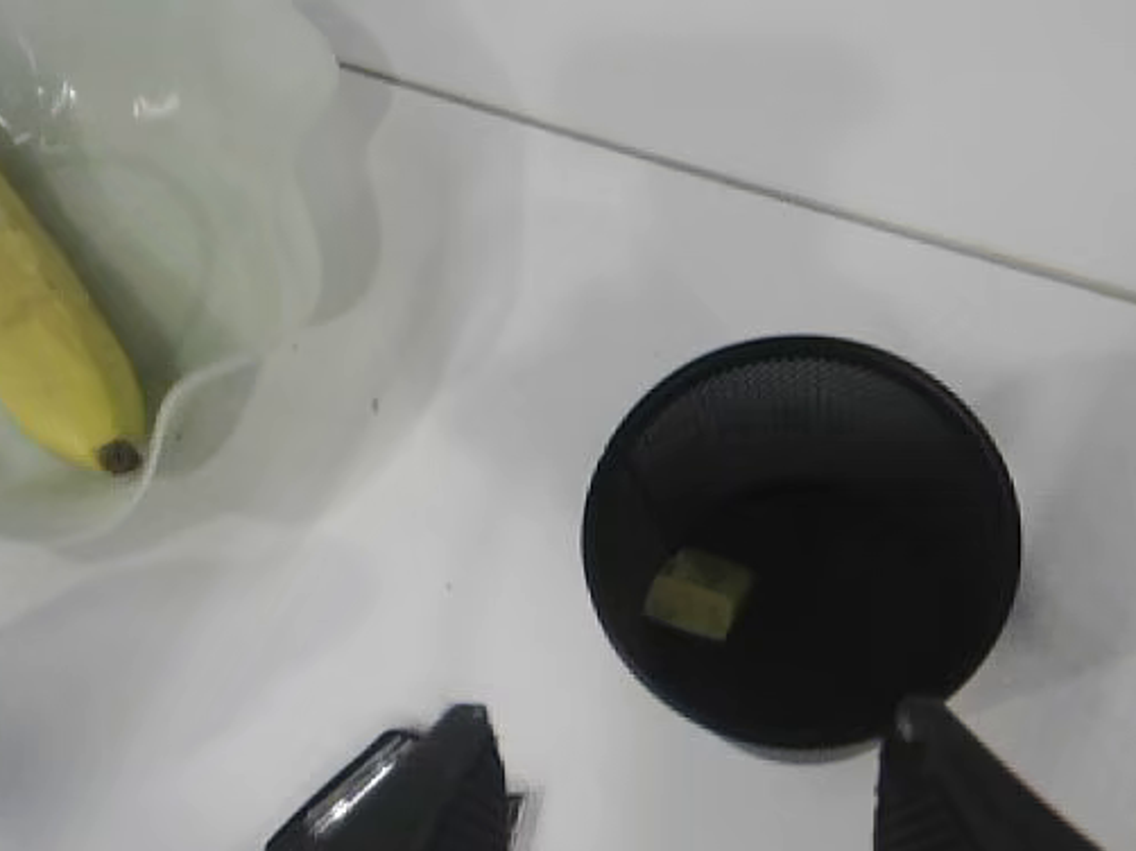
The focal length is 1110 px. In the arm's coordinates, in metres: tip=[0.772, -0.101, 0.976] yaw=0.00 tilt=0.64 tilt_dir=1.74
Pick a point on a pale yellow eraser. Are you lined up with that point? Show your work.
Pale yellow eraser: at (700, 596)
Where the gripper would land, going straight down: (731, 730)
Gap right in the image ≈ -0.012 m
Gap up in the image ≈ 0.033 m
Image right, in the arm's axes = (cos(yaw), sin(yaw)) = (cos(0.00), sin(0.00)) = (1.000, 0.000)
Image up, in the arm's axes = (-sin(yaw), cos(yaw)) = (0.000, 1.000)
Move = gap right * image right + gap up * image up = -0.012 * (1.000, 0.000) + 0.033 * (0.000, 1.000) = (-0.012, 0.033) m
Target = tip + move = (0.772, -0.101) + (-0.012, 0.033) = (0.760, -0.068) m
Length of the move = sqrt((-0.012)^2 + 0.033^2) = 0.035 m
Lined up (within 0.02 m)? 0.035 >= 0.02, so no
